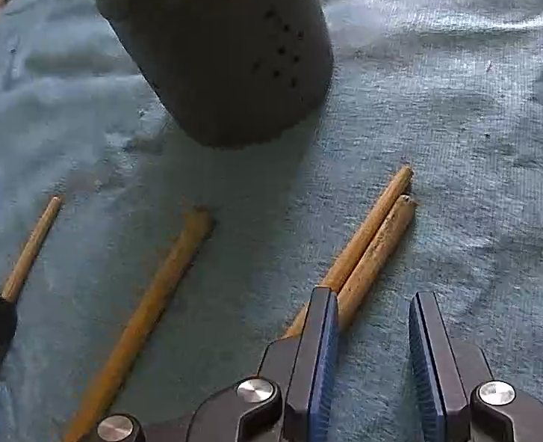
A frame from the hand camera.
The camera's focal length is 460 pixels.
Of the point at <141, 124> and the point at <408, 66>, which has the smaller depth?
Answer: point at <408, 66>
Depth estimate for the point at <181, 98>, please. In centimeters, please. Digits only.
Answer: 16.2
What depth does the camera see the point at <461, 360> at? In centimeters, please. Digits only.
Answer: 8.6
The point at <70, 107> and the point at <489, 143>: which is further from the camera?
Answer: point at <70, 107>
How far is the point at <70, 107> located from the point at <445, 286>? In centimeters, please. Digits only.
Answer: 21.6
Work out how far the point at <445, 286> is from the camera's viewpoint. In centimeters, please. Digits only.
Answer: 12.9
Distance from the point at <408, 66> to the point at <181, 98>? In centimeters, please. Digits only.
Answer: 9.1
If you measured straight from the point at <489, 143> to the point at <141, 124> with a ruler, what would you get? In centimeters, please. Digits only.
Answer: 15.3
